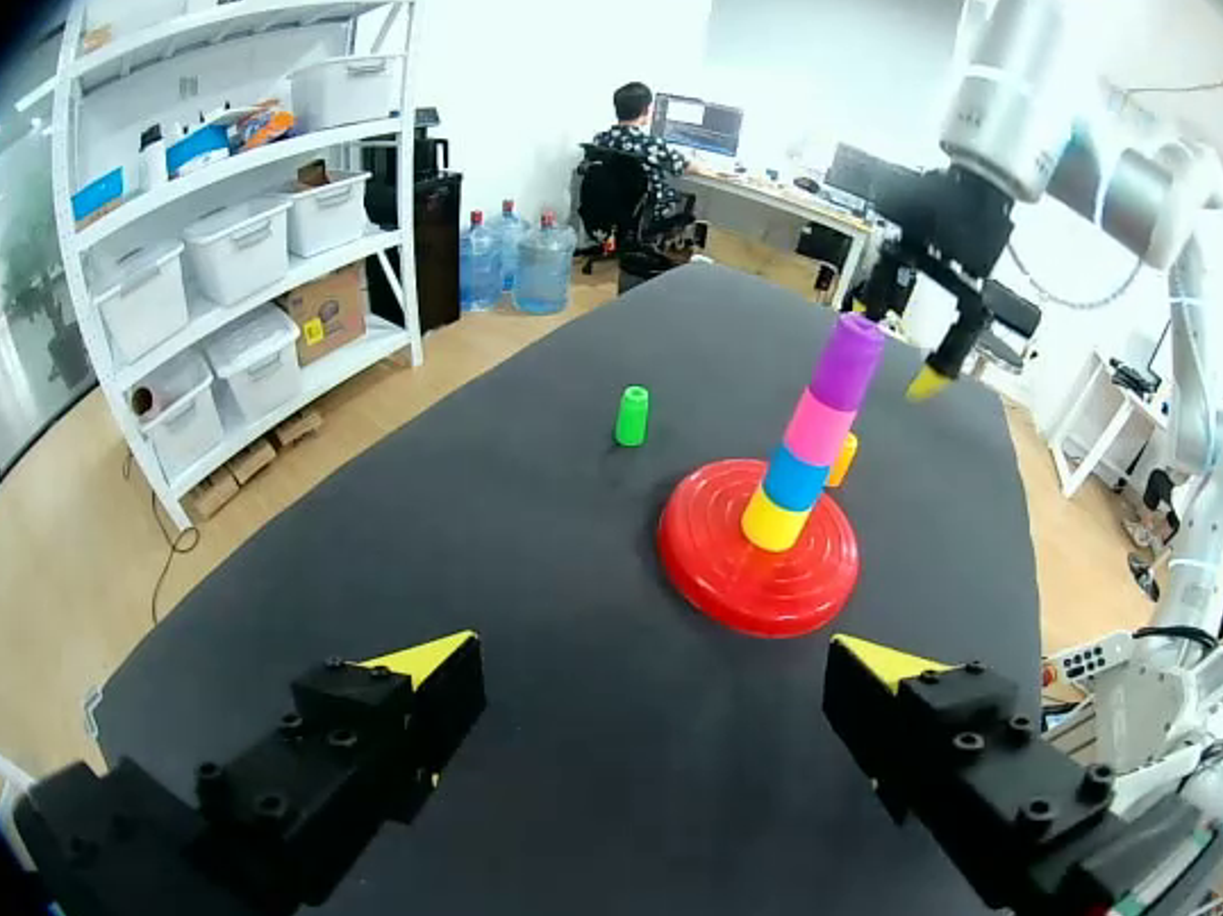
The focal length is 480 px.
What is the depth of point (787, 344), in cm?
71.3
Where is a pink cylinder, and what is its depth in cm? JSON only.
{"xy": [814, 435], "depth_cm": 29.5}
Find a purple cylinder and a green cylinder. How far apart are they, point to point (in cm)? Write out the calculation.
Purple cylinder: pixel (853, 348), depth ≈ 25.3 cm
Green cylinder: pixel (633, 423), depth ≈ 44.8 cm
Gap in the image plane ≈ 13.7 cm
Depth gap = 44.8 − 25.3 = 19.5 cm
Total distance = √(gap in the image plane² + depth gap²) = √(13.7² + 19.5²) = 23.8 cm
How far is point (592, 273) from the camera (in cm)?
245.7
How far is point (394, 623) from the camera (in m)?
0.28
